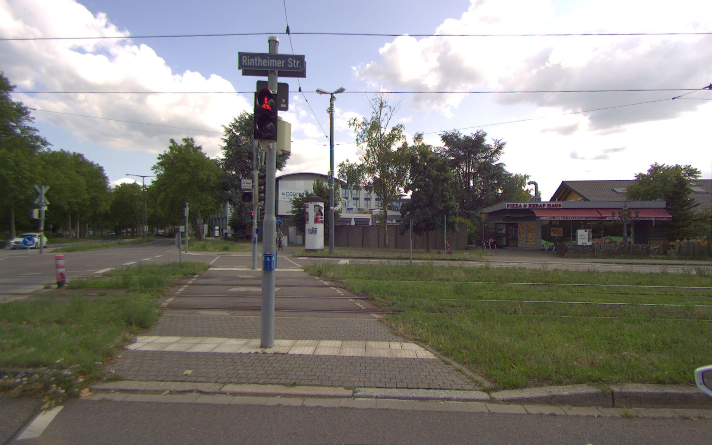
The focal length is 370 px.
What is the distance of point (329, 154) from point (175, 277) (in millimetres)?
15425

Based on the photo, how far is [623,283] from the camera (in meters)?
10.6

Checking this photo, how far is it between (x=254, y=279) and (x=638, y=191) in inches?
1281

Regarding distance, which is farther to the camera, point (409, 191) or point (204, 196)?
point (204, 196)

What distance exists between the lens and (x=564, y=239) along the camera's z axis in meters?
30.7

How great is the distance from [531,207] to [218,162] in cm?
3944

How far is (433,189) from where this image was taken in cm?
2909

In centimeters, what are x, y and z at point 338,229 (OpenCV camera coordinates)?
(-232, 43, 4104)

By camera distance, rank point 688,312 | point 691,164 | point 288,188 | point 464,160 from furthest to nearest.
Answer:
point 464,160 → point 288,188 → point 691,164 → point 688,312

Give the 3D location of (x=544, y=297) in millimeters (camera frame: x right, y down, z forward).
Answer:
(4174, 1557, 8202)

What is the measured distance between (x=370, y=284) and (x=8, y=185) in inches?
2045

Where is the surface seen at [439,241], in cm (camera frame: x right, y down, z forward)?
(768, 152, 3441)

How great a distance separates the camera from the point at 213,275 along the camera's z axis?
1150 centimetres

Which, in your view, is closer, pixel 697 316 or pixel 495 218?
pixel 697 316

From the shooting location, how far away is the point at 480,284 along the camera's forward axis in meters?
10.0

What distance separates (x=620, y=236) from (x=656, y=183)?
4670 mm

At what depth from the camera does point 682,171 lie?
29.6 meters

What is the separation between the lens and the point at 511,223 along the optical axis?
114ft

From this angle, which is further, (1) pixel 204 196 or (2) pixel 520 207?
(1) pixel 204 196

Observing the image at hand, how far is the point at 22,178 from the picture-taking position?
125 feet

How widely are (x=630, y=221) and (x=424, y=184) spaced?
17.5 meters

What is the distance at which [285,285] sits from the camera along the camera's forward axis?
949 cm

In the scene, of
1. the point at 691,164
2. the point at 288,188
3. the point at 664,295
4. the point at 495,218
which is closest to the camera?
the point at 664,295
